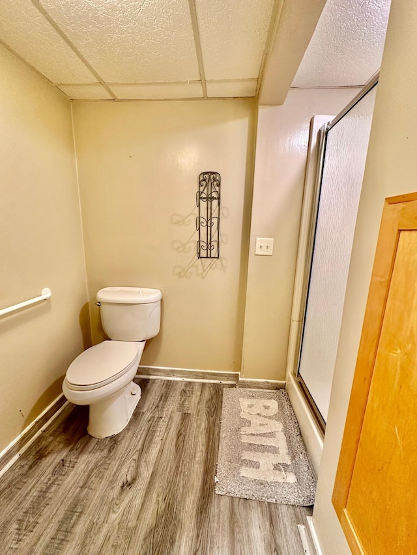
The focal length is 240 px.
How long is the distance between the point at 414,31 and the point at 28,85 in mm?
1684

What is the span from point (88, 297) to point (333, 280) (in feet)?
5.79

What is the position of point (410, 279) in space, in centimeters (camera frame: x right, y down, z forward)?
(44, 0, 52)

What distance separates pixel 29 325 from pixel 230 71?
180cm

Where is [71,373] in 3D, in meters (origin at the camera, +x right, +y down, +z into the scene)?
(-0.77, 0.54, 1.33)

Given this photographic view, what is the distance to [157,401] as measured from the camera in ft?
5.65

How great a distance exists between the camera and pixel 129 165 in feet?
5.48

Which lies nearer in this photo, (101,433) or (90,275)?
(101,433)

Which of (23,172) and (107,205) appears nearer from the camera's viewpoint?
(23,172)

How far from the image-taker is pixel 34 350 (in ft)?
4.60

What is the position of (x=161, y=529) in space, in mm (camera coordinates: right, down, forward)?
(-201, 1070, 1004)

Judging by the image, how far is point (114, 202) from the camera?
68.3 inches

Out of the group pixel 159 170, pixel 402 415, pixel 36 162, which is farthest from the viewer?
pixel 159 170

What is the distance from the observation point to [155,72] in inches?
50.9

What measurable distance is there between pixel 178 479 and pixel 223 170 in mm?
1838

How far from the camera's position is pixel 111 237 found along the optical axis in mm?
1795

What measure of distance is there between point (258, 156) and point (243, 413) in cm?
171

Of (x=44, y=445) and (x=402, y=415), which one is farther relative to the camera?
(x=44, y=445)

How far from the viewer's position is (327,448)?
90 cm

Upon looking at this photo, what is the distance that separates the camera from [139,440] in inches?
55.8

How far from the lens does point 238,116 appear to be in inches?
61.0

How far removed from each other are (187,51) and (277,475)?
2.15m

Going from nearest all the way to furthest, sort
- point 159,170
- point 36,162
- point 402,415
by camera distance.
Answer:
point 402,415 → point 36,162 → point 159,170
